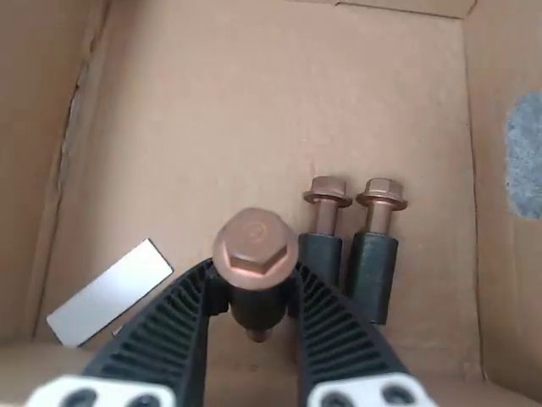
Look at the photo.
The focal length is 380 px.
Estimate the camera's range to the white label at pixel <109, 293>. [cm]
15.8 centimeters
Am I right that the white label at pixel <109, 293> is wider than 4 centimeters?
no
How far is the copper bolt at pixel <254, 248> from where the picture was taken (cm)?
9.7 centimeters
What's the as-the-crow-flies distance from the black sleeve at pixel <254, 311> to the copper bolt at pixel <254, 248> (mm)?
29 millimeters
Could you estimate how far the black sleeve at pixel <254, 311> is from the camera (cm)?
11.7 centimeters
